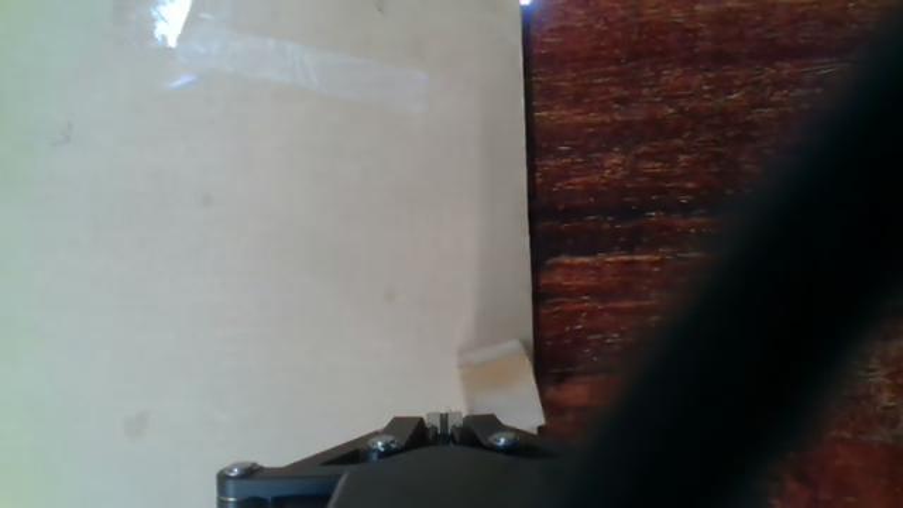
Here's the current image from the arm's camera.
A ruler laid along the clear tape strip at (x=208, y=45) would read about 4.5 inches.
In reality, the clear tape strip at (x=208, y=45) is 0.7 inches wide.
